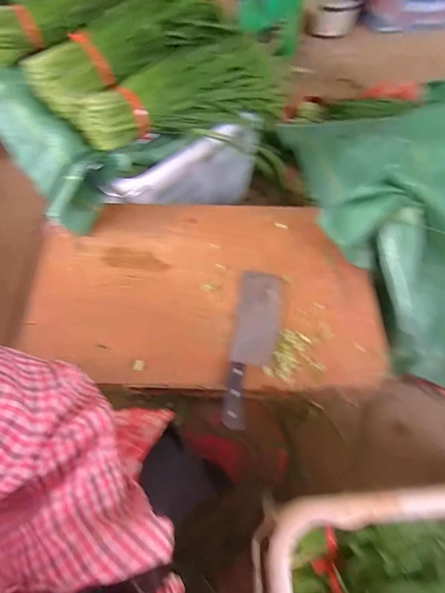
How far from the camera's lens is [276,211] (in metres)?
0.658

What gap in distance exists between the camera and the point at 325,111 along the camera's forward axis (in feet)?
3.573

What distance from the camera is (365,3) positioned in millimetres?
1328

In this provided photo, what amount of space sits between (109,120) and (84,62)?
0.365 feet

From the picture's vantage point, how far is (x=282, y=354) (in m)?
0.524

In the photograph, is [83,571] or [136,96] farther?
[136,96]

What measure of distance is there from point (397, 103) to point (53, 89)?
105.1 cm

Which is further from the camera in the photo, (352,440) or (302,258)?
(352,440)

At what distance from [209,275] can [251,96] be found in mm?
401

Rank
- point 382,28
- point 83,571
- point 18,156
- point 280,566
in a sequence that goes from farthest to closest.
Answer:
point 382,28 > point 18,156 > point 280,566 > point 83,571

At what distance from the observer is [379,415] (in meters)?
0.762

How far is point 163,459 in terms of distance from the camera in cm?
53.8

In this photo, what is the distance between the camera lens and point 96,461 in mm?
272

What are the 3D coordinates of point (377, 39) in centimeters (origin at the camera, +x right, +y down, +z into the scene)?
(73.3, -121.5, 149.0)

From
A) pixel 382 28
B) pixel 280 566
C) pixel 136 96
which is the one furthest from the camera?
pixel 382 28

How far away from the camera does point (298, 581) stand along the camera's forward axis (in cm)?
48.7

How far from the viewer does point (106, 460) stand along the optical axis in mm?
280

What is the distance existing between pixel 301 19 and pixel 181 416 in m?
1.575

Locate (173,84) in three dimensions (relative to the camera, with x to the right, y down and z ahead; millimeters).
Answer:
(-92, -394, 588)

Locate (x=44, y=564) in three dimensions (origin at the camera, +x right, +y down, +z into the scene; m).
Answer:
(-0.130, 0.196, 0.231)

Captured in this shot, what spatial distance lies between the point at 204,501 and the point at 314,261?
0.559 meters

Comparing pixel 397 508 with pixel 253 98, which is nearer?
pixel 397 508

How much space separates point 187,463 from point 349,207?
53.2cm
